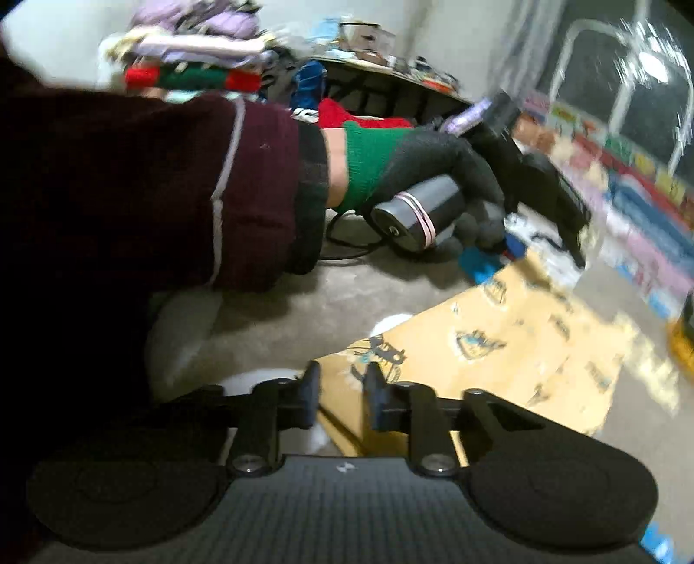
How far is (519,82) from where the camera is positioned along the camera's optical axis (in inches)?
50.19

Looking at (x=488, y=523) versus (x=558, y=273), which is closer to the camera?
(x=488, y=523)

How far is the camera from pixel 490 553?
0.032 meters

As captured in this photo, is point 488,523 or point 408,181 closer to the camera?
point 488,523

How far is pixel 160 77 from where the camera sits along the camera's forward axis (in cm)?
30.9

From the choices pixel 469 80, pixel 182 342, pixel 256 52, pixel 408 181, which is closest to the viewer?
pixel 182 342

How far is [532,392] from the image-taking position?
7.12 inches

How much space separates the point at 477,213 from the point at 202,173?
0.202 m

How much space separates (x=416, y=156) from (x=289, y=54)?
1.268m

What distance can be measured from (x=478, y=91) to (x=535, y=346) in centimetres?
194.1

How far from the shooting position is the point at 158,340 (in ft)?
0.522

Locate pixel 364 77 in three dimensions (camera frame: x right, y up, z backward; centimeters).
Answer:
(9.9, 94.9, -120.5)

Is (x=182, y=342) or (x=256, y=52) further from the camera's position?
(x=256, y=52)

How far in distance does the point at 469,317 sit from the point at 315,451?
139mm

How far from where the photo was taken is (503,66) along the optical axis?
4.147 feet

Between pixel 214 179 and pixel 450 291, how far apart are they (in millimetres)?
202

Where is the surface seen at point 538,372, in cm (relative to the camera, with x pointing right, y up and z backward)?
(13.8, -5.6, -19.5)

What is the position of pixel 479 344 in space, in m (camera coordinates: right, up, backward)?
(0.092, -0.035, -0.201)

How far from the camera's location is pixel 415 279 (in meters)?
0.263

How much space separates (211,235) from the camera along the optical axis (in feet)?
0.479

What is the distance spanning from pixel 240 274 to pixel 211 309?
0.041 metres

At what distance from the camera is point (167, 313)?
0.576ft

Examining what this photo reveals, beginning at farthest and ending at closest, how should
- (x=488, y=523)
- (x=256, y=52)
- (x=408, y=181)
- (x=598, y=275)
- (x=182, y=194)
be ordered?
1. (x=598, y=275)
2. (x=256, y=52)
3. (x=408, y=181)
4. (x=182, y=194)
5. (x=488, y=523)
